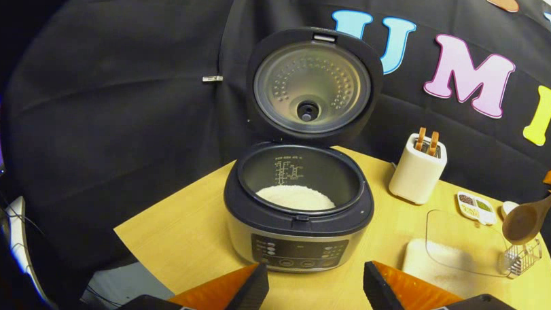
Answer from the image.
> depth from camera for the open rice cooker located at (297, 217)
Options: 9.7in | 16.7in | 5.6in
9.7in
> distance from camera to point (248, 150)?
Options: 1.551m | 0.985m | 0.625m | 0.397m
0.397m
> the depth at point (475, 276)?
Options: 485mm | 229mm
229mm
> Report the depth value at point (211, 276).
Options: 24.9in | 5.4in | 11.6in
11.6in
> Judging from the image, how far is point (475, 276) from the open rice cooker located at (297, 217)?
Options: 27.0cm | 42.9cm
42.9cm
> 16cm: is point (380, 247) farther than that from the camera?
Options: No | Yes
Yes
